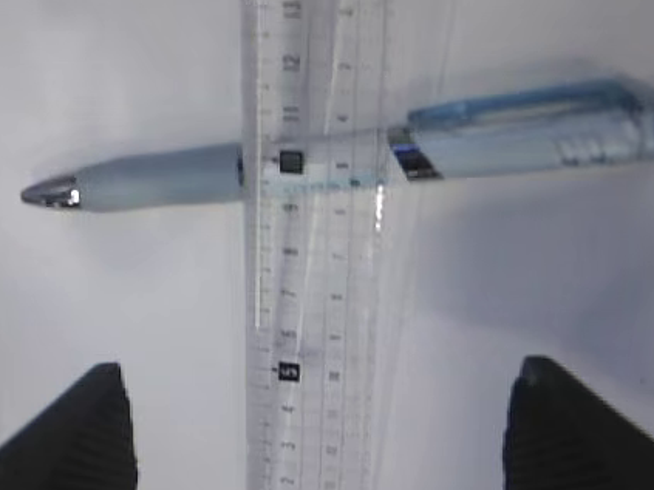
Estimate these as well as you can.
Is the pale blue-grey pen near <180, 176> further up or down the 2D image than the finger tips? up
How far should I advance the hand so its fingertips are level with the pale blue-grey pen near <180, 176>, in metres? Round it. 0.06
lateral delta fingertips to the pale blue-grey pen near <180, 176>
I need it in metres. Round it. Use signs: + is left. 0.03
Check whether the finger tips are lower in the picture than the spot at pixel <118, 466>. no
